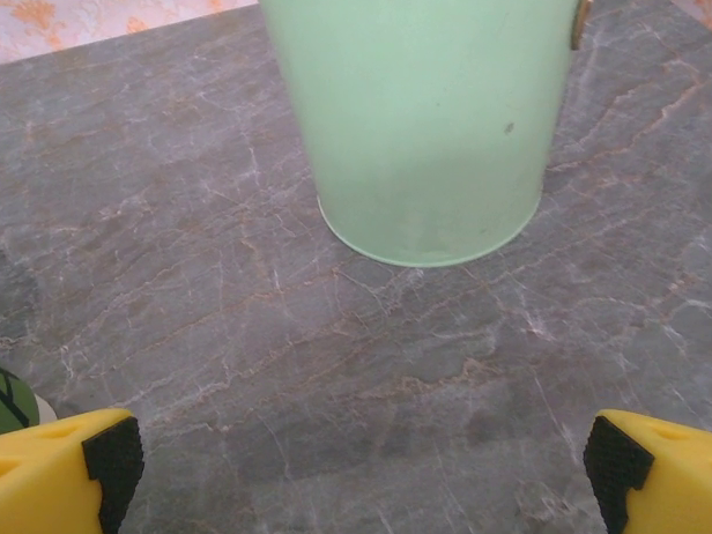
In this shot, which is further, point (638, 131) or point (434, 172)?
point (638, 131)

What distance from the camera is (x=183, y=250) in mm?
216

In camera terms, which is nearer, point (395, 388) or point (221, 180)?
point (395, 388)

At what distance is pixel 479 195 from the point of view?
0.522 feet

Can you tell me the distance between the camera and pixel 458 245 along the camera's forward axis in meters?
0.179

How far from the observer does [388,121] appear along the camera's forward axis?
13.3 cm

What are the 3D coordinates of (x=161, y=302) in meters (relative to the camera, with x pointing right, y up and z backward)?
(-0.086, -0.016, -0.199)

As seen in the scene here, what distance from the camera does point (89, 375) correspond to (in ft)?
0.600

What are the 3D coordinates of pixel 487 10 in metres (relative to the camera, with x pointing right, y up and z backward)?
(0.032, 0.062, -0.107)

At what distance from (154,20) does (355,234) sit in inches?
13.04

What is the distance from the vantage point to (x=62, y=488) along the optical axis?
72mm

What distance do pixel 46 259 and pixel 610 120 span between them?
0.962ft

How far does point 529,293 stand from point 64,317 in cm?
20.1

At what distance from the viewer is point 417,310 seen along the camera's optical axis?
0.583 ft

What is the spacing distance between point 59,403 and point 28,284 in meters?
0.074

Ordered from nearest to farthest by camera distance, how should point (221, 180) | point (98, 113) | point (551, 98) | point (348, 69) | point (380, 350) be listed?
point (348, 69) → point (551, 98) → point (380, 350) → point (221, 180) → point (98, 113)

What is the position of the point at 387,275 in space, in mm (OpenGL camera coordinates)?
(13, -4, -190)

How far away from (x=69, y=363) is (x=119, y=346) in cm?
2.1

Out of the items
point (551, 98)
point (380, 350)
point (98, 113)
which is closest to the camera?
point (551, 98)

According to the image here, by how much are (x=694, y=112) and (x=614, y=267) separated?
0.363ft

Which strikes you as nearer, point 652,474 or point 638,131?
point 652,474

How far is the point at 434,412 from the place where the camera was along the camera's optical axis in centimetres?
15.4

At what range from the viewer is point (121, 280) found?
0.691 ft
